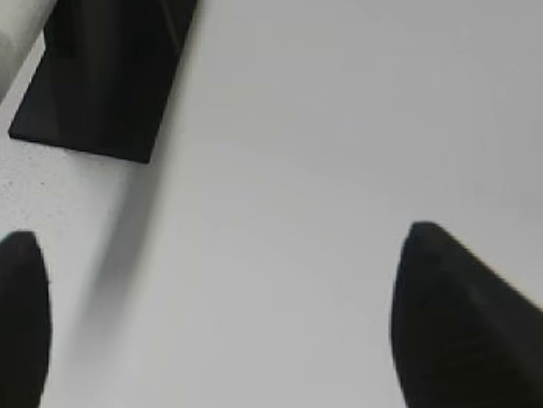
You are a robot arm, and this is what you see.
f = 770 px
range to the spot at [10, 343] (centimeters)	9.9
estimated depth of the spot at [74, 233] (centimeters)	38.4
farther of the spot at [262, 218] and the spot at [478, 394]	spot at [262, 218]
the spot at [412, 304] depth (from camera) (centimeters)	11.4
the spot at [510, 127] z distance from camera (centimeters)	45.7
